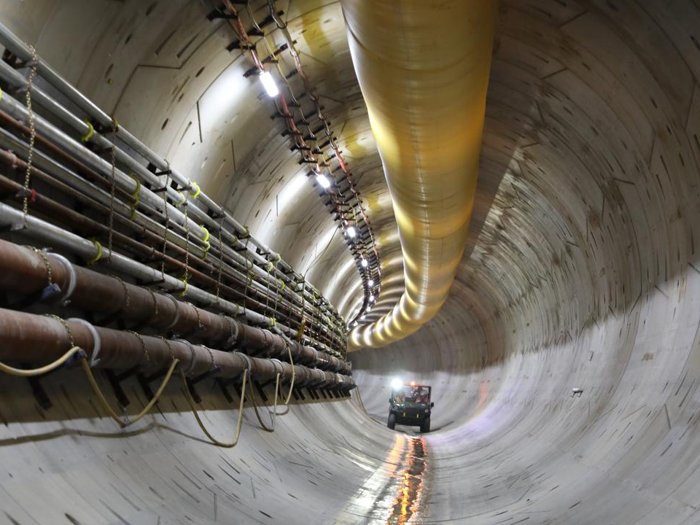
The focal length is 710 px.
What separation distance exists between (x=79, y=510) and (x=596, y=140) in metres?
6.43

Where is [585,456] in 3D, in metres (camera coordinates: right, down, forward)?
(2.38, 1.96, 7.18)

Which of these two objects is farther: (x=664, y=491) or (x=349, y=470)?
(x=349, y=470)

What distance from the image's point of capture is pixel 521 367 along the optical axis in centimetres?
1658

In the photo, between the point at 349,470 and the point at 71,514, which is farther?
the point at 349,470

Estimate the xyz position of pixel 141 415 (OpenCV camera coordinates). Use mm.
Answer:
(-1531, 1120, 5254)

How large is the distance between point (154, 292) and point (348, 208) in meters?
7.96

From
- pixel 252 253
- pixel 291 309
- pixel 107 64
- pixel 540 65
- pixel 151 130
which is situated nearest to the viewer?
pixel 107 64

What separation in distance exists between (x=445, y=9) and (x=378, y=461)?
9.08 metres

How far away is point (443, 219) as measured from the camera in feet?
34.9

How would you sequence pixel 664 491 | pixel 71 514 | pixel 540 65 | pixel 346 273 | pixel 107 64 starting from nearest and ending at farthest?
1. pixel 71 514
2. pixel 664 491
3. pixel 107 64
4. pixel 540 65
5. pixel 346 273

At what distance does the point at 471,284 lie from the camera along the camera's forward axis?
68.8ft

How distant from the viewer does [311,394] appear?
14089mm

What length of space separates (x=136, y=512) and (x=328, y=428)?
28.8 feet

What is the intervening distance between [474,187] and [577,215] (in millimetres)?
1480

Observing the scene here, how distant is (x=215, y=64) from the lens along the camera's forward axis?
23.0 ft

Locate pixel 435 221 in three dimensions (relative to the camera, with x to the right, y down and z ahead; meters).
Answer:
(1.28, -0.62, 10.64)

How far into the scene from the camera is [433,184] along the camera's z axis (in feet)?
28.9

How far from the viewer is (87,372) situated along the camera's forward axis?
4631mm

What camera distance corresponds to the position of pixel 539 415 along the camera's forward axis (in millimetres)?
11868

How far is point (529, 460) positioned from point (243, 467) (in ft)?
13.8

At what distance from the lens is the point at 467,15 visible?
5.06 metres

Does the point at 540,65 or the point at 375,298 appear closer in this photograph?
the point at 540,65
